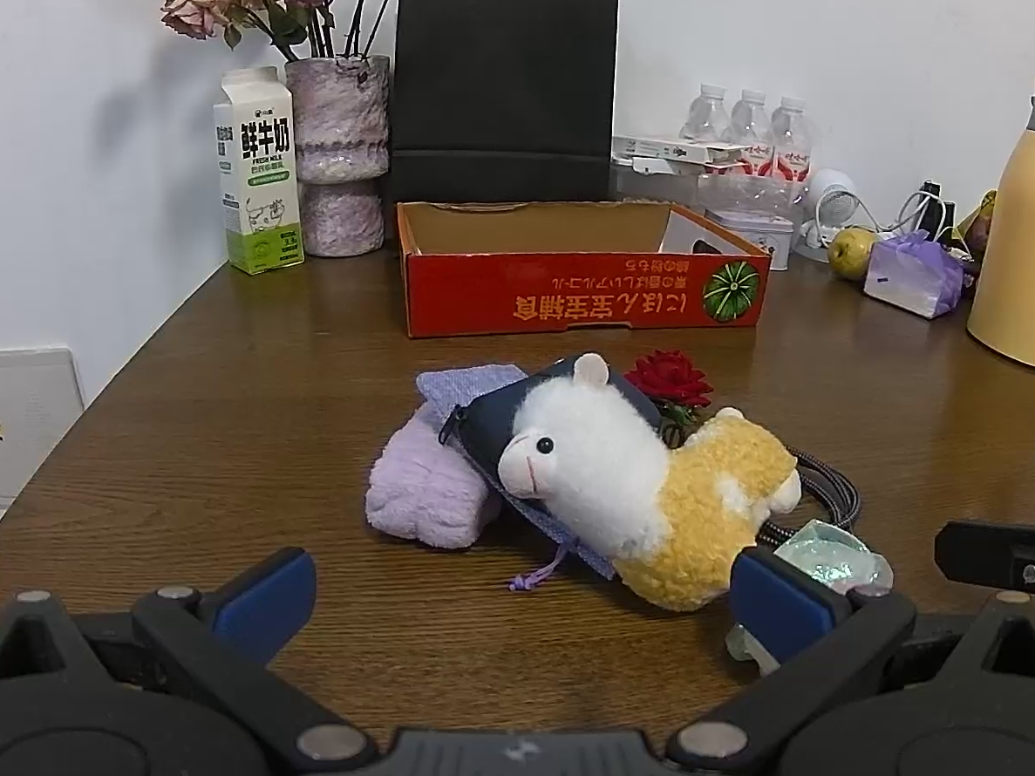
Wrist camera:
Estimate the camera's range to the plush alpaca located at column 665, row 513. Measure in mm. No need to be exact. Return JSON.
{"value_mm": 241}
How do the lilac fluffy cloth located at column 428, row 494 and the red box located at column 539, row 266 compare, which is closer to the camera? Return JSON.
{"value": "lilac fluffy cloth"}
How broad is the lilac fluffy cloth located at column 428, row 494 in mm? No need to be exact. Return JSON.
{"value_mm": 52}
